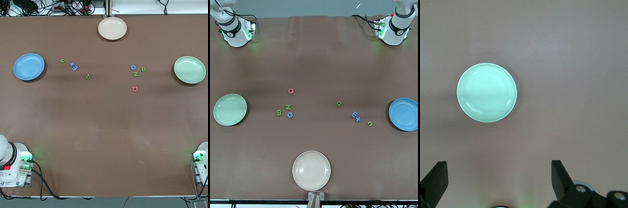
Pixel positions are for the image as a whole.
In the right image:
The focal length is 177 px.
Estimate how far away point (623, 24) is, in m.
0.557
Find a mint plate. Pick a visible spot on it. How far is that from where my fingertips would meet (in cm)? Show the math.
Where the fingertips would meet: at (499, 163), depth ≈ 16.4 cm
Mint plate: at (486, 92), depth ≈ 60.2 cm
Ahead = object depth - fingertip depth = 60.2 - 16.4 = 43.8 cm
Right of the fingertips ≈ -7.3 cm
Down from the fingertips ≈ -8.2 cm
Straight-line distance = sqrt(ahead^2 + right^2 + down^2) = sqrt(43.8^2 + (-7.3)^2 + (-8.2)^2) = 45.2 cm
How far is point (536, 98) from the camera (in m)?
0.607
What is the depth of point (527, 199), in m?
0.678
